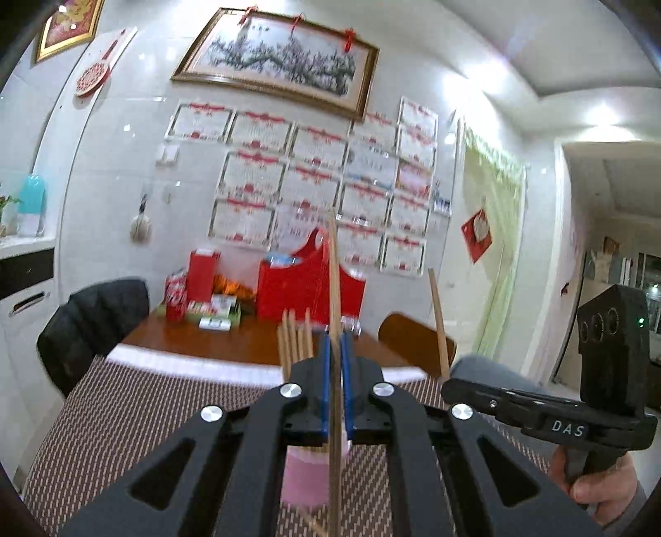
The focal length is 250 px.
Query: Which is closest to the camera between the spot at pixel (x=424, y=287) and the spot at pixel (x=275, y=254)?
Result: The spot at pixel (x=275, y=254)
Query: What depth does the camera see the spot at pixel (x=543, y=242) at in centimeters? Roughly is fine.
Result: 155 cm
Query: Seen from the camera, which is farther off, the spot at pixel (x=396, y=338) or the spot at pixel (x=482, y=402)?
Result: The spot at pixel (x=396, y=338)
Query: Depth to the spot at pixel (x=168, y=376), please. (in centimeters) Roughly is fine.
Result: 40 cm
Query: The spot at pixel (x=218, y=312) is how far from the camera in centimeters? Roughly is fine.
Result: 78 cm
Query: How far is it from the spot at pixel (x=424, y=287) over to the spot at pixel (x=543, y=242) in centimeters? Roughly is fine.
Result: 127 cm
